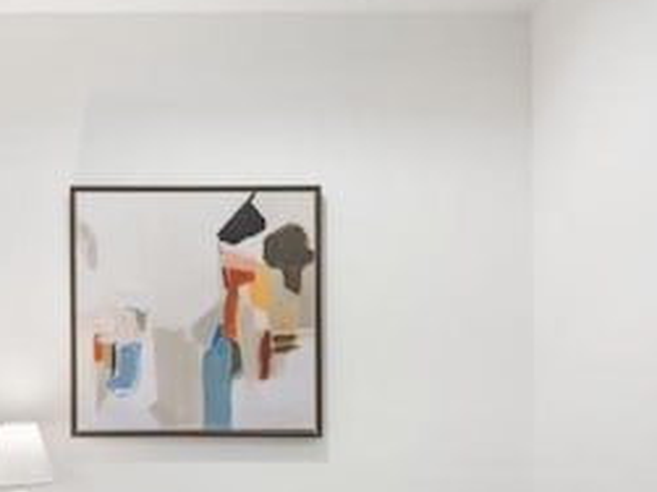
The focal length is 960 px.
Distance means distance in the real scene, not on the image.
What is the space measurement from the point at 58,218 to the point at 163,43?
64 cm

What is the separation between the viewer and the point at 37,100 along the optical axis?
9.84ft

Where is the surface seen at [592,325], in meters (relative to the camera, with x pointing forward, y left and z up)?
(2.73, -0.70, -0.22)

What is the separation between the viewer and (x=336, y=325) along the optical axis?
3073 millimetres

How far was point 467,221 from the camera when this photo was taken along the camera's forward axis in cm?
317

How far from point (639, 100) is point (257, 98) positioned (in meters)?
1.15

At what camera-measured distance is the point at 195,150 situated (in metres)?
3.06

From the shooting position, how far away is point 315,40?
3158mm

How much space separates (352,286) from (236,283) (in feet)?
1.20

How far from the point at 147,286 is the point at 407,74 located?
1.06 meters

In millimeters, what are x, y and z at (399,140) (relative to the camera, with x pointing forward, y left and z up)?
(3167, -211, 327)

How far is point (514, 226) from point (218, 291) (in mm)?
956

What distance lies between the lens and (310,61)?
3.15 m

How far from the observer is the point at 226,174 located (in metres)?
3.07

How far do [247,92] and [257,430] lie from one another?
1067mm

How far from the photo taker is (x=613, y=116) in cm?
264

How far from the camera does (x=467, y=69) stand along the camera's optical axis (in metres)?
3.22

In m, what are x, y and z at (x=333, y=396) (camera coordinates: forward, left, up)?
(3.05, -0.01, -0.48)
